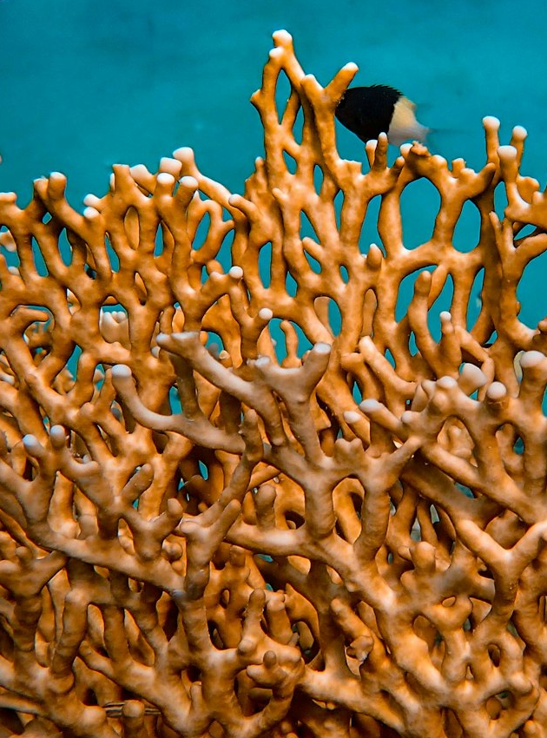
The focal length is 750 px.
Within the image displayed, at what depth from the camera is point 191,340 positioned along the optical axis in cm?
166

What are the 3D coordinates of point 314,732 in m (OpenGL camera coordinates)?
(0.11, -0.93, -2.01)

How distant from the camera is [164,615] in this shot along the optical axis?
217cm

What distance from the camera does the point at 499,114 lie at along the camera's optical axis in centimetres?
2633

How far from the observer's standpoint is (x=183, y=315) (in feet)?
7.32

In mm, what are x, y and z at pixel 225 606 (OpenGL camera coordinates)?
(-127, -642, -2125)

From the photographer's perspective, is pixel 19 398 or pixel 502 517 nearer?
pixel 502 517

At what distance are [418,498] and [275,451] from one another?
0.50m

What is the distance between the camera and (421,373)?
7.13 ft

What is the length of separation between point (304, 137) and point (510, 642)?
4.92ft

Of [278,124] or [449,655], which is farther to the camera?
[278,124]

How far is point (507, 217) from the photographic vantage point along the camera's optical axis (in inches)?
78.7

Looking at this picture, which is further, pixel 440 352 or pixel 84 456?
pixel 84 456

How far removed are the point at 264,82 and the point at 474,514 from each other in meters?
1.34

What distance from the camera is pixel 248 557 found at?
6.89ft

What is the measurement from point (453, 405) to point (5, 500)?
1090mm

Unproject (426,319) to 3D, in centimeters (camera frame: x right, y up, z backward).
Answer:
(43, 14, -207)

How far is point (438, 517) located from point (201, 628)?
0.73 metres

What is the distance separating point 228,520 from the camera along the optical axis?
1.76m

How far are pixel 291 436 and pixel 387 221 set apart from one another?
27.4 inches

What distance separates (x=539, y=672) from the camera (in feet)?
6.23
